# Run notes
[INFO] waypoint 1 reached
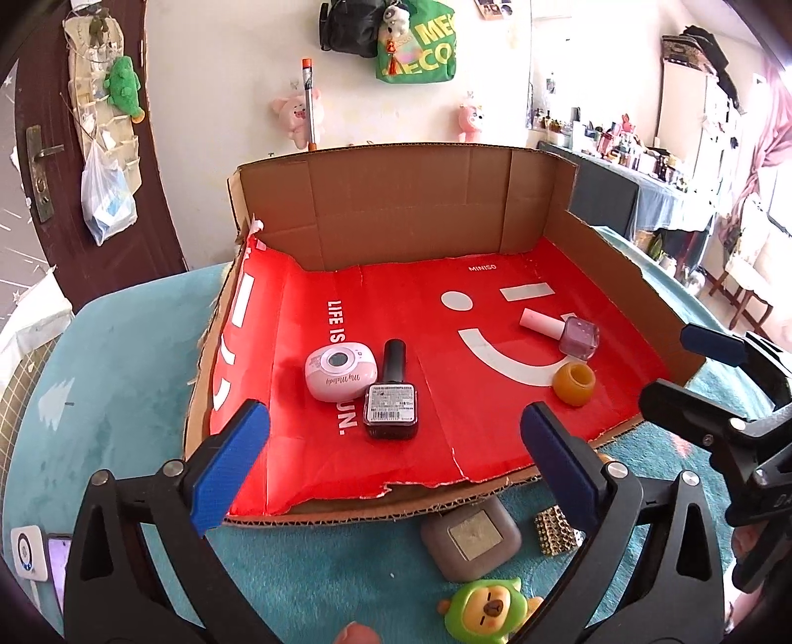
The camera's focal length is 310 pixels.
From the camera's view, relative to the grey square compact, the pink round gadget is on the left.
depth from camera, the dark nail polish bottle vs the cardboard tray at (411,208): closer
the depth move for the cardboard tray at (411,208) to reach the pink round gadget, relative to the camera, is closer
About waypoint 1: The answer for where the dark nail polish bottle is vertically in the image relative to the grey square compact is up.
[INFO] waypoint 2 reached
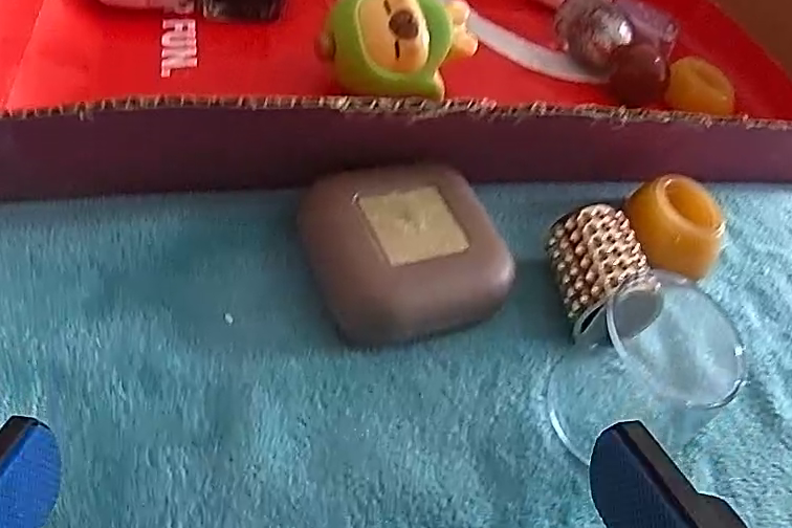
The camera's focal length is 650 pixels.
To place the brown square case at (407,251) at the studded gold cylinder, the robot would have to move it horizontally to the right in the image.
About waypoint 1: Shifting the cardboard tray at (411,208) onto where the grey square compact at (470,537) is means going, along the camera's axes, 2 cm to the right, 23 cm down and 18 cm back.
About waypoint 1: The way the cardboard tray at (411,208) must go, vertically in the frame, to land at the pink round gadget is down.
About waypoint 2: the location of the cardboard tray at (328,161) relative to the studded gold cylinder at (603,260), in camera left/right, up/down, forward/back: 7 cm to the left, 3 cm up and 1 cm forward
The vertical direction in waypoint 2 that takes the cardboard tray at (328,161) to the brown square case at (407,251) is down.
